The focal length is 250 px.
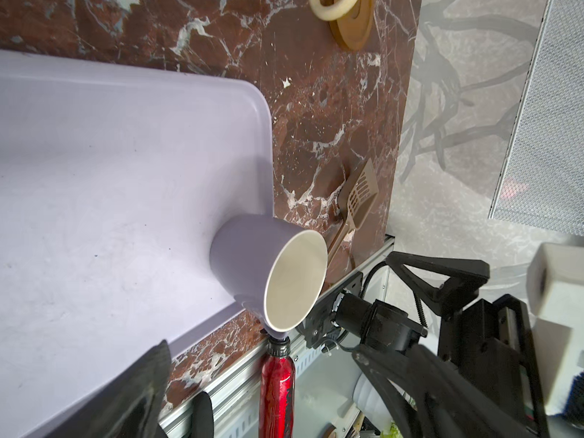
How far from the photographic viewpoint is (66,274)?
16.0 cm

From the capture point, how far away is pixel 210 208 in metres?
0.232

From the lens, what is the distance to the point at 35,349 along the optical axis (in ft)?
0.513

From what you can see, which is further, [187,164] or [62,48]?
[187,164]

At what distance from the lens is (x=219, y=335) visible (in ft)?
0.921

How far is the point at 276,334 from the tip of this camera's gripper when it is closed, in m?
0.252

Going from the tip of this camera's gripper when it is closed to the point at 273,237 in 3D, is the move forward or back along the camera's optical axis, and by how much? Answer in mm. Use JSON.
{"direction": "forward", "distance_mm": 109}

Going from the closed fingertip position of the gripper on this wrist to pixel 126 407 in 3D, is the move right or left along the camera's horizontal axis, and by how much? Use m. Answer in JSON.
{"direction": "left", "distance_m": 0.046}

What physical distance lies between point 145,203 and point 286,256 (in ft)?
0.482

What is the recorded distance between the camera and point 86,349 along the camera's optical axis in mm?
178

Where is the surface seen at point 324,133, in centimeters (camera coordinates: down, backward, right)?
(-11.4, -35.1, 4.6)

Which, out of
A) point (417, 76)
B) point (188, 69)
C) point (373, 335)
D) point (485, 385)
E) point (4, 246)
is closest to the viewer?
point (4, 246)

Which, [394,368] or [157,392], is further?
[394,368]

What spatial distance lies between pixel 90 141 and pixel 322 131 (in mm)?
266

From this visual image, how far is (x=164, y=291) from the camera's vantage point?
21.5 cm

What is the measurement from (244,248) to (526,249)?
64.2 cm

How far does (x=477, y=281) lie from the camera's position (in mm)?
212

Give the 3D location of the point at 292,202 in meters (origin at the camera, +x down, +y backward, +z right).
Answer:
(-0.021, -0.329, 0.000)

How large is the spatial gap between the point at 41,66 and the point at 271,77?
0.181 m

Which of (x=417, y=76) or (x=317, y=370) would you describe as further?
(x=417, y=76)

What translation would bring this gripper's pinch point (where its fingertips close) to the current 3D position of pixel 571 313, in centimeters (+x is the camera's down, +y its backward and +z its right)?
(-0.8, -2.7, 13.7)

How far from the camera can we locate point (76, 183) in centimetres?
15.4

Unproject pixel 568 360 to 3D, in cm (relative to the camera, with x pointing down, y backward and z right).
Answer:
(7.0, -13.2, 14.6)

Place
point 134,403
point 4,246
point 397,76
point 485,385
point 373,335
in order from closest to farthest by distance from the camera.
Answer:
point 134,403
point 4,246
point 485,385
point 373,335
point 397,76

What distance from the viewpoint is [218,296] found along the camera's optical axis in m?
0.263

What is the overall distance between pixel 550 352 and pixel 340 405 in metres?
0.654

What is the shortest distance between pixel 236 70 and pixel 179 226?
5.62 inches
